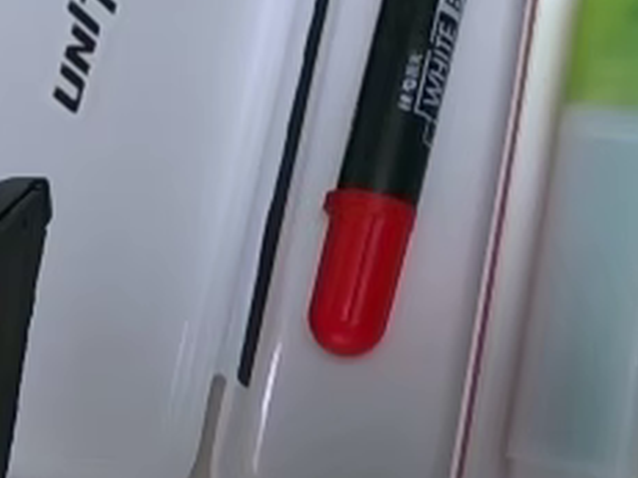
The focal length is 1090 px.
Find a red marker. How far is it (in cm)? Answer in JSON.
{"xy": [410, 92], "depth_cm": 23.2}
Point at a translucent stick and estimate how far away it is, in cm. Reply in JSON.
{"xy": [575, 330], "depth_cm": 21.6}
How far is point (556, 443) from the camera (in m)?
0.212
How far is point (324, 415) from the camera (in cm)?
22.5
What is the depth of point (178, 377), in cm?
22.6
